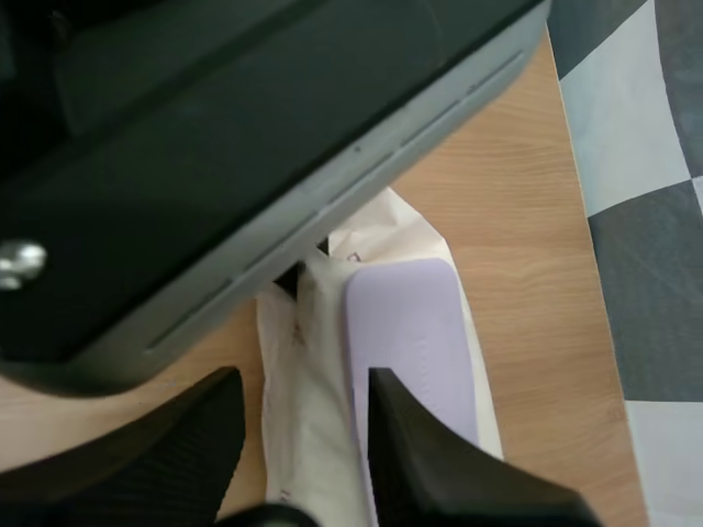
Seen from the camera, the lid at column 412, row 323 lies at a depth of 19.3cm.
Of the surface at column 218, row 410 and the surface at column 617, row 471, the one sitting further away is the surface at column 617, row 471.
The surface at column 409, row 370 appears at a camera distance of 18.8cm.
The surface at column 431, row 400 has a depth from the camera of 18.9cm.
